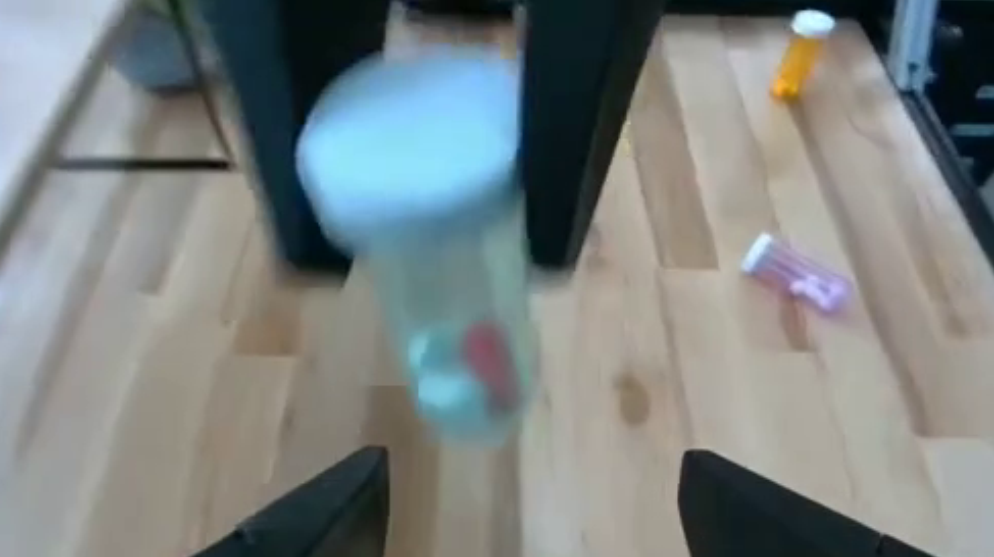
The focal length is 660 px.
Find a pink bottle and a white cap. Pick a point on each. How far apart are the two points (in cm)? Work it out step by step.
Pink bottle: pixel (776, 266), depth ≈ 41.9 cm
White cap: pixel (817, 27), depth ≈ 47.7 cm
Gap in the image plane ≈ 19.2 cm
Depth gap = 47.7 − 41.9 = 5.8 cm
Straight-line distance = √(gap in the image plane² + depth gap²) = √(19.2² + 5.8²) = 20.1 cm
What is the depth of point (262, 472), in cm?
34.7
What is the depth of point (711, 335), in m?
0.398
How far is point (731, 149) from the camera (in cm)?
48.9
